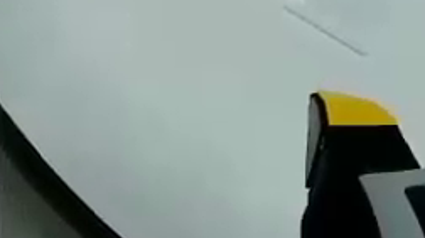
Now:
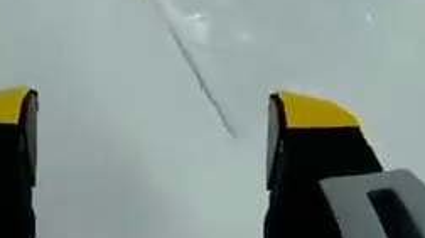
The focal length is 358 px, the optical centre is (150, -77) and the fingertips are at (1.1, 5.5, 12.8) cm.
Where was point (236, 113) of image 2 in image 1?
[359, 40]
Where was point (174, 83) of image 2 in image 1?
[306, 37]
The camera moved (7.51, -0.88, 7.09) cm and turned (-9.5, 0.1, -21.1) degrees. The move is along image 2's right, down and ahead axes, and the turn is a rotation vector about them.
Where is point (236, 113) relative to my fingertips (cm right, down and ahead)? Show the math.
Same point in image 1: (359, 40)
Lens distortion: too large to triangulate
Depth by eye: about 19.1 cm
Right of the camera: about 5.3 cm
Down from the camera: about 11.6 cm
Offset = (right, down, depth) - fingertips = (5.3, 11.6, 19.1) - (1.1, 5.5, 12.8) = (4.2, 6.1, 6.3) cm
Between the fingers? no
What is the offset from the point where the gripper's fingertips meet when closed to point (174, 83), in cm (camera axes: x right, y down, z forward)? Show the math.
Same point in image 1: (306, 37)
Lens distortion: too large to triangulate
Depth by eye: about 19.7 cm
Right of the camera: about 1.4 cm
Down from the camera: about 9.5 cm
Offset = (right, down, depth) - fingertips = (1.4, 9.5, 19.7) - (1.1, 5.5, 12.8) = (0.3, 4.0, 6.9) cm
Between the fingers? no
